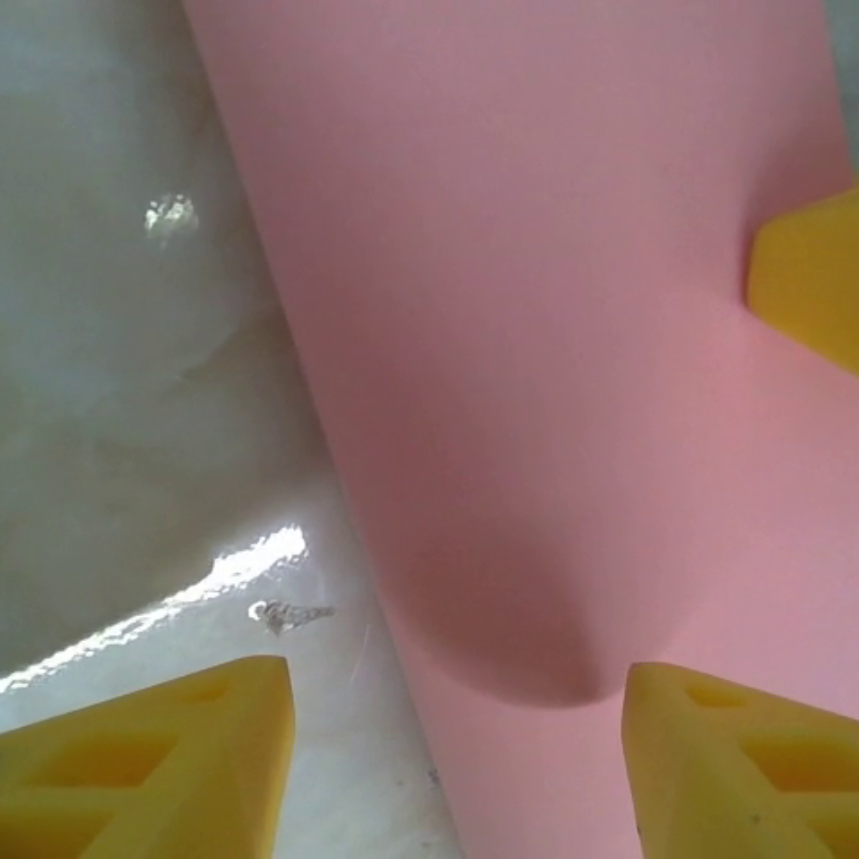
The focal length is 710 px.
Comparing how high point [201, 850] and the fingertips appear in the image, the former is lower.
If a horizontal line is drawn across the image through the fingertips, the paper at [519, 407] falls above it.
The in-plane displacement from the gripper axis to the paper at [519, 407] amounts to 8 mm to the right and 32 mm up.
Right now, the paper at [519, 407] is 40 mm from the gripper tips.
